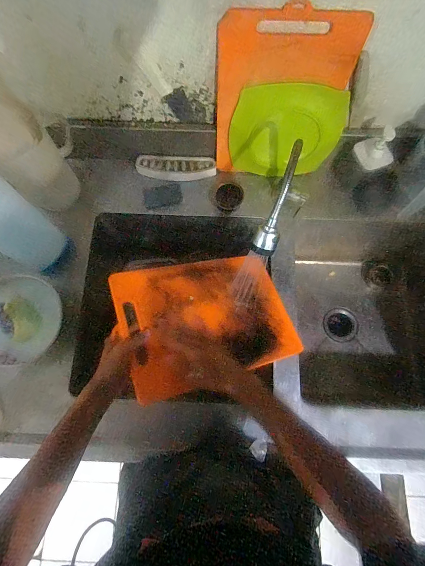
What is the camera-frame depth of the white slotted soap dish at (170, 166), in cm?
77.8
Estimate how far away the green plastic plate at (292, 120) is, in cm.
66.4
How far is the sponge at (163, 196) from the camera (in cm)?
77.9
